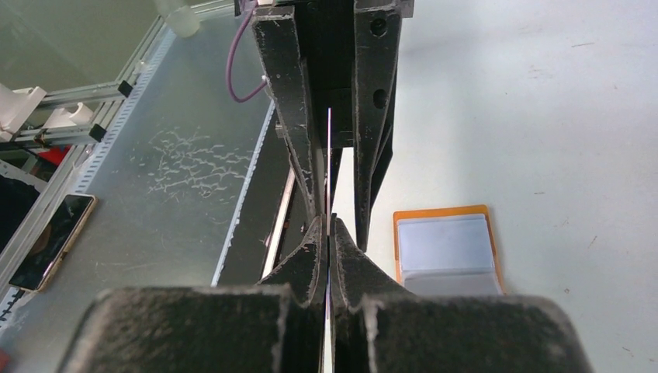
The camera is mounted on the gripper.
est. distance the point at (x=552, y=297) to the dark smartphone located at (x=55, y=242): 68.9 cm
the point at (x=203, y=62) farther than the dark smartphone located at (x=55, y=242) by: 17.1 cm
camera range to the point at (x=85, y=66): 134.8 cm
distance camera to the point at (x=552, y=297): 31.1 cm
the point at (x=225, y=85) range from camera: 63.8 cm
